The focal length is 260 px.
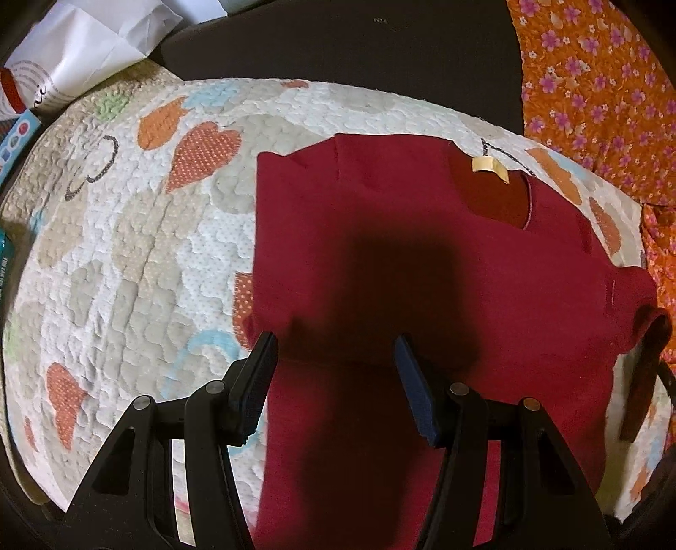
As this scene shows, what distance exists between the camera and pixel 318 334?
0.162m

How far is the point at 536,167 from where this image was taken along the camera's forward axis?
0.240m

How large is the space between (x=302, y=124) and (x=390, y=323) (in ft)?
0.719

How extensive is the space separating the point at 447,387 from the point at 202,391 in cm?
8.4

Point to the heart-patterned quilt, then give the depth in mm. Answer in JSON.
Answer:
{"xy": [127, 254], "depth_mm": 191}

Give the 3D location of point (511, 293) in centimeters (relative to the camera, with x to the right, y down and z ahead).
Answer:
(14.3, 1.3, 17.6)

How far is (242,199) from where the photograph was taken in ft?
0.705

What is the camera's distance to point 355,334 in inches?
6.39

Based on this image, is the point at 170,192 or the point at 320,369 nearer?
the point at 320,369

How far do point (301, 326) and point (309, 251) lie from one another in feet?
0.166

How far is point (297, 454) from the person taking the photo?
0.139m

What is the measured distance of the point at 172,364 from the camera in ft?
0.547

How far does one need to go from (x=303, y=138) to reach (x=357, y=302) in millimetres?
178

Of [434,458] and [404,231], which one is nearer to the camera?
[434,458]

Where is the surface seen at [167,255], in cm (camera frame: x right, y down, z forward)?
(-14.8, -1.9, 19.6)

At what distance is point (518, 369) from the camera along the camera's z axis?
0.154 metres

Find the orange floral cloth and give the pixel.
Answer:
[592, 85]

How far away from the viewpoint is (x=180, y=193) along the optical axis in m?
0.214

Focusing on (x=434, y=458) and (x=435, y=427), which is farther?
(x=434, y=458)

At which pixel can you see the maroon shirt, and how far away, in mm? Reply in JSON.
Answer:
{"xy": [423, 271], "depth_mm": 176}
